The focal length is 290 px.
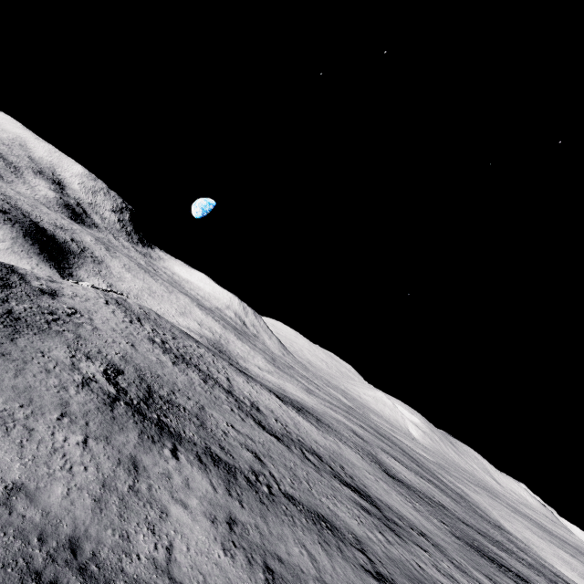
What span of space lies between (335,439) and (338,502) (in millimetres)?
25649

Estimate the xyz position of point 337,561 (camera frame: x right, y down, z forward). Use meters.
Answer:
(2.01, 11.98, 12.98)

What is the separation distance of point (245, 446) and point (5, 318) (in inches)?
669

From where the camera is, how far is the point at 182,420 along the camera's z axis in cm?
1820

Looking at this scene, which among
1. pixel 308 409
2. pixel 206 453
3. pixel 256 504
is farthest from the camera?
pixel 308 409

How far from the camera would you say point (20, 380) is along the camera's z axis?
12391 mm

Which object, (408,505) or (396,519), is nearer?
(396,519)

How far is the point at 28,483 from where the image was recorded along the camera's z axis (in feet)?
26.4

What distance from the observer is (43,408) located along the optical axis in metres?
11.4

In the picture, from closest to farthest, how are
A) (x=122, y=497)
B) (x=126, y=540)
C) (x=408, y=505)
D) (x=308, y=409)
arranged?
(x=126, y=540), (x=122, y=497), (x=408, y=505), (x=308, y=409)

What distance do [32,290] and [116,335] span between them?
7.46 metres

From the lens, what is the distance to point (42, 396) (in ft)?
40.0

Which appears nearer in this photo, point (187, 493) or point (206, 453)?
point (187, 493)

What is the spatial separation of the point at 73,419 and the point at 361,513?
65.0 feet

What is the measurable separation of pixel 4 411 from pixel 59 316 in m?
15.9

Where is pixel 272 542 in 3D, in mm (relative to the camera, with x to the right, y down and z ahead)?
(-784, 10012, 11672)

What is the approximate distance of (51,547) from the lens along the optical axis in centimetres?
685

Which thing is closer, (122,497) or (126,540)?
(126,540)

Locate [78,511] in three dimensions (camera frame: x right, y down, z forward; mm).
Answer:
(-5954, 6106, 8125)

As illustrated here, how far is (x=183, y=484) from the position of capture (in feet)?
39.3

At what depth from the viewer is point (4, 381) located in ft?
38.3

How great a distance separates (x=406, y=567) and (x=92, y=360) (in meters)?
22.7

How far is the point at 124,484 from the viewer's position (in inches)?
397
